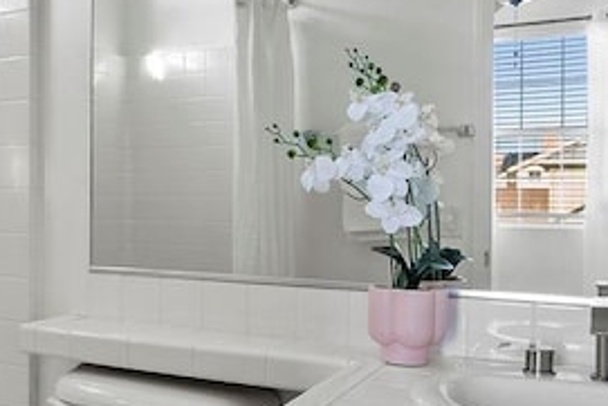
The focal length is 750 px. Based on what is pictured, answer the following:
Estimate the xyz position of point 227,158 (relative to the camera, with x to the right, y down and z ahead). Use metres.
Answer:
(-0.17, -0.10, 1.67)

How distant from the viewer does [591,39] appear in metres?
1.37

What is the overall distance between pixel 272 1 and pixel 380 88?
0.32 m

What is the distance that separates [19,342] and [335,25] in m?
1.00

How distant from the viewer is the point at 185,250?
5.53ft

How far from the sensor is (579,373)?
1.28 meters

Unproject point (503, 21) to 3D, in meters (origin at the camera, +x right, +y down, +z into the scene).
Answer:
(0.35, -0.33, 1.43)

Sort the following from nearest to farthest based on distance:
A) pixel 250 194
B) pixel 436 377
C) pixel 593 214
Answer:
pixel 436 377 < pixel 593 214 < pixel 250 194

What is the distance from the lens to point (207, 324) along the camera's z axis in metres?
1.63

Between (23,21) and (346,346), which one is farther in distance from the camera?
(23,21)

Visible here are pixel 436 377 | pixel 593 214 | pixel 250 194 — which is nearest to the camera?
pixel 436 377

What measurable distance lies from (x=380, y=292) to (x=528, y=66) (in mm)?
485

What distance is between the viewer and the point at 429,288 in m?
1.34

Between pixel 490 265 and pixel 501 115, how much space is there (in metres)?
0.27

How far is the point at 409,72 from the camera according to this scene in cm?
150

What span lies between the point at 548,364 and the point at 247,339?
0.59 meters

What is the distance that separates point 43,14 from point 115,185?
48 cm

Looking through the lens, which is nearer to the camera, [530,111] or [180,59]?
[530,111]

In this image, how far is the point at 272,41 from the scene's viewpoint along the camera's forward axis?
1.62 m

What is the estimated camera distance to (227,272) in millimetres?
1637

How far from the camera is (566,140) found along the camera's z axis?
138 centimetres

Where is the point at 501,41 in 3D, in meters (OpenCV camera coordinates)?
(0.35, -0.29, 1.44)

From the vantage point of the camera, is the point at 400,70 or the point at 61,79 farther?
the point at 61,79
